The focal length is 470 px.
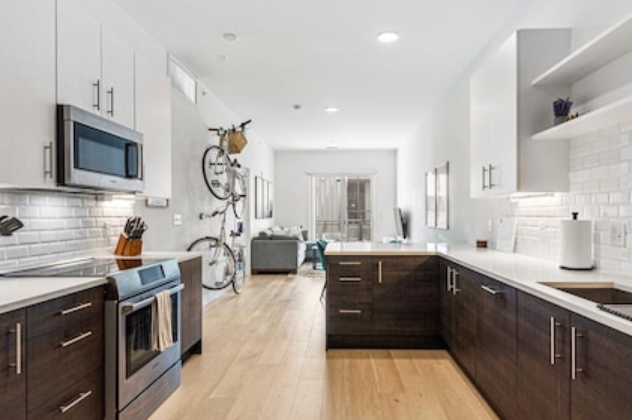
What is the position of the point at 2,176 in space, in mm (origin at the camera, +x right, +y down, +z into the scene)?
(-1398, -151, 2155)

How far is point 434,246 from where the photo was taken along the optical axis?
4.36 m

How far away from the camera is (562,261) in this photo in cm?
254

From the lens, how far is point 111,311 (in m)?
2.35

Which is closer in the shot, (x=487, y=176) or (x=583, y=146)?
(x=583, y=146)

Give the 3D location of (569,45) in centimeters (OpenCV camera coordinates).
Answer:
(159, -103, 286)

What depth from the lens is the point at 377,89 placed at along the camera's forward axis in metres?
6.10

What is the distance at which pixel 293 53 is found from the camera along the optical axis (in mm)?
4739

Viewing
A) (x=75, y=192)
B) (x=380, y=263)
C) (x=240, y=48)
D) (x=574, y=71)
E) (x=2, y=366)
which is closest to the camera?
(x=2, y=366)

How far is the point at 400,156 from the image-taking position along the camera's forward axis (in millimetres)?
10976

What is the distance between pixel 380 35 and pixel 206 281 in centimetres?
355

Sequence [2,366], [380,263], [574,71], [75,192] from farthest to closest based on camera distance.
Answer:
[380,263] → [75,192] → [574,71] → [2,366]

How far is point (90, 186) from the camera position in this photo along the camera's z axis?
272 centimetres

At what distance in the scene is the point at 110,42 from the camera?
3.06 meters

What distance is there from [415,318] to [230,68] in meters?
3.36

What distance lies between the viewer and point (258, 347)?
4056mm

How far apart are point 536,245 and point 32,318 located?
10.2 feet

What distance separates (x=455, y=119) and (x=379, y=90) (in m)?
1.12

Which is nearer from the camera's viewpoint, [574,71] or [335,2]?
[574,71]

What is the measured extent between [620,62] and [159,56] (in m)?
3.83

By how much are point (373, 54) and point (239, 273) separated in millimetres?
3947

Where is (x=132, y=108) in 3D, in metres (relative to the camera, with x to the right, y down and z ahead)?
(-1.29, -0.72, 3.38)
